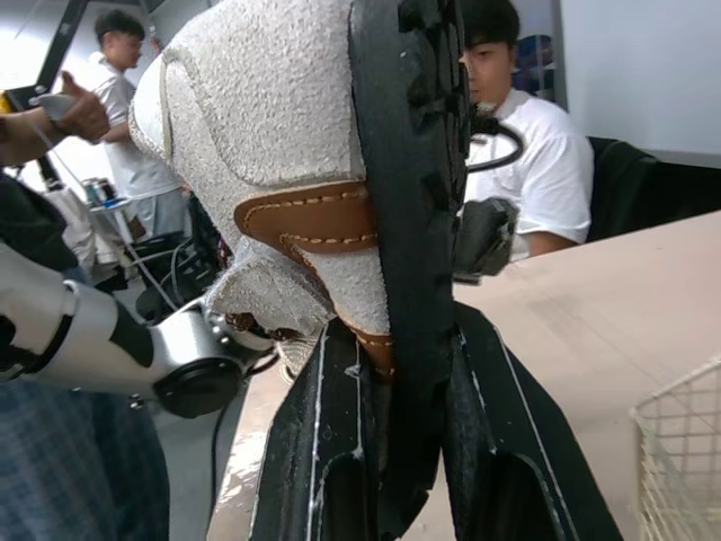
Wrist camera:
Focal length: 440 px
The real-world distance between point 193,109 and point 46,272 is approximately 25.6 cm.
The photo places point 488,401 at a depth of 6.1 cm.
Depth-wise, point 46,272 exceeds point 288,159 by 20.1 cm.
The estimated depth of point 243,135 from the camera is 6.8 cm.
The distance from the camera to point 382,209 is 6.2 cm.
